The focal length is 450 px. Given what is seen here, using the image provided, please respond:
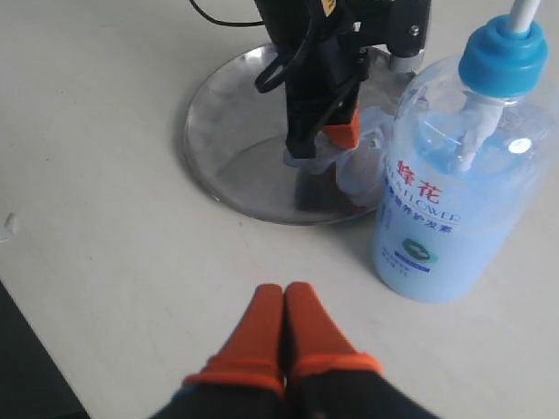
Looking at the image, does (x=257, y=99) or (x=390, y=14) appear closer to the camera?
(x=390, y=14)

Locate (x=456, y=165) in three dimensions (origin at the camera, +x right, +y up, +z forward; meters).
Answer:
(0.090, 0.023, 0.229)

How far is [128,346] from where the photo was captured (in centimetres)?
36.5

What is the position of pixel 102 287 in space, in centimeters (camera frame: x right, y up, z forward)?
(-15.4, -6.8, 39.5)

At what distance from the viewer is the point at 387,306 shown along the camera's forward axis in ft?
1.193

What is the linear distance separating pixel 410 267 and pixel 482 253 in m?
0.049

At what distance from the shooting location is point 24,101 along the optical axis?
533mm

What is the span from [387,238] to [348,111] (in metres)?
0.124

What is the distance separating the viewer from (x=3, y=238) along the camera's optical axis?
1.418 ft

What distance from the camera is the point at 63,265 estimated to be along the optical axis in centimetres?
41.0

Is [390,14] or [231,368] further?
[390,14]

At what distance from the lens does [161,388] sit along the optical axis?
34.5 cm

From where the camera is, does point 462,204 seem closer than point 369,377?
No

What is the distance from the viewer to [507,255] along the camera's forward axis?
377mm

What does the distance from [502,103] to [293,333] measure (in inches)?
7.02

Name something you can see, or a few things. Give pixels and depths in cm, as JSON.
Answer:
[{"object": "bottle", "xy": [456, 201], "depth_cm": 24.2}, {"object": "plate", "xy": [234, 147], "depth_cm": 46.5}]

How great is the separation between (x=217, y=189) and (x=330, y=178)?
0.363 feet

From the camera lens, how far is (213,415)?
0.065m
